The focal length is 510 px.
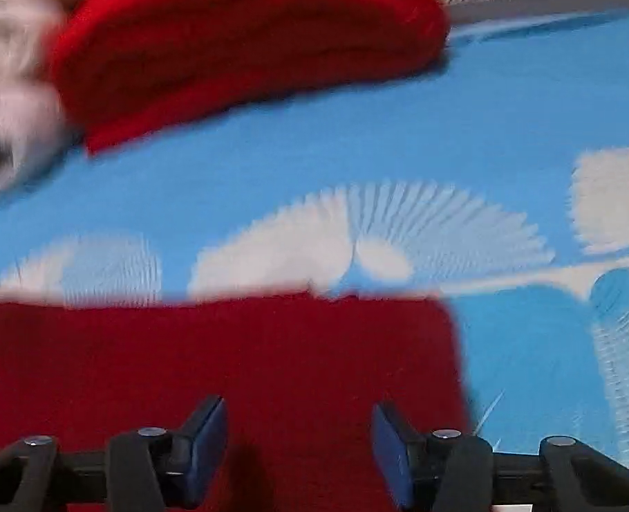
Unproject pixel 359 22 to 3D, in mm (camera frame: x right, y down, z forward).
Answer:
(65, -330, 675)

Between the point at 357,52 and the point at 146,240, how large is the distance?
16.55 inches

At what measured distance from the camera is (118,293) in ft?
1.473

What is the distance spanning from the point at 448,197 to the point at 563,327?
0.184 m

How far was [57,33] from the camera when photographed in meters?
0.761

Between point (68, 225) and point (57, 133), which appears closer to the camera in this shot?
point (68, 225)

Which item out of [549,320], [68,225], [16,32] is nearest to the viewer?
[549,320]

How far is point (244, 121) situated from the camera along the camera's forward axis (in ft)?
2.419

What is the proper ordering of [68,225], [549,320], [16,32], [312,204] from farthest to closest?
[16,32] > [68,225] > [312,204] > [549,320]

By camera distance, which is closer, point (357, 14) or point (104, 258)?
point (104, 258)

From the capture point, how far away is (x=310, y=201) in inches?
19.68

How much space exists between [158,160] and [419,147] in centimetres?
36.5

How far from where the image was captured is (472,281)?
0.354 meters

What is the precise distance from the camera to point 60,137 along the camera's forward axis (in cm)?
80.1

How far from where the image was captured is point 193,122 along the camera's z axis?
789 mm

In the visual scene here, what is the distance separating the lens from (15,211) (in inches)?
28.11

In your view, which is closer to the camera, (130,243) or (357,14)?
(130,243)

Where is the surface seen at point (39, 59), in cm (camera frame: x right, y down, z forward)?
(-47.6, -35.0, 76.2)

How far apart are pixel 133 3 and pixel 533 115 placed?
0.558 metres

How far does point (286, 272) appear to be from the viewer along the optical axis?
1.370ft

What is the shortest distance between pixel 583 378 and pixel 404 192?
0.844ft

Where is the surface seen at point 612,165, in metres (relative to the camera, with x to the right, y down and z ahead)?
(0.280, -0.089, 0.422)

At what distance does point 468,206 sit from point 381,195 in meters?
0.086
